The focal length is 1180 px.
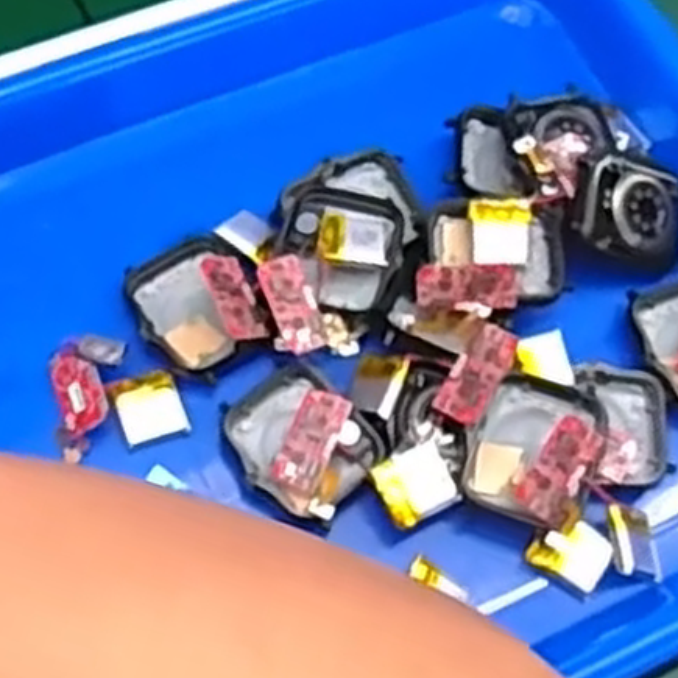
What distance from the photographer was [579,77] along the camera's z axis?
1.465 feet

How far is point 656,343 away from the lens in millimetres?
383

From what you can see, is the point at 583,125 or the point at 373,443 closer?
the point at 373,443

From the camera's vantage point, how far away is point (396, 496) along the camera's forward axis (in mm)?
341

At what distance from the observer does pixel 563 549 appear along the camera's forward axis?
0.345 meters

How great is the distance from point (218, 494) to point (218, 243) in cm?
8.1

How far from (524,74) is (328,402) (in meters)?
0.171

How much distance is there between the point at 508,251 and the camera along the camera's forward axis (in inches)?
14.95

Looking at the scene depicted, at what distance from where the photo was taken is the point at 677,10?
0.463m

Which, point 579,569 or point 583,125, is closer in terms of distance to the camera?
point 579,569

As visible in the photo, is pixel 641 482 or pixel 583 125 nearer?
pixel 641 482

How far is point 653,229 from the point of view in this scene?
0.389m

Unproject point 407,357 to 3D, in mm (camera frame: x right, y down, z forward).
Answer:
(21, 6, 364)

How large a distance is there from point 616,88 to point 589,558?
0.183 m

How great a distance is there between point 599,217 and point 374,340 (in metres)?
0.083

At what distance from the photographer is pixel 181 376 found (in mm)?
360

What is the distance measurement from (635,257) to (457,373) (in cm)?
7.8

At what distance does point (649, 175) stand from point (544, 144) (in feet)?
0.116

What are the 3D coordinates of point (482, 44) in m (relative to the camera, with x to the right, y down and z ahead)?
(0.054, -0.111, 0.445)

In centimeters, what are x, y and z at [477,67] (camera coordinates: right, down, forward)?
(5.2, -10.2, 44.7)

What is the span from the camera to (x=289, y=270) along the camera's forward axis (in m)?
0.358
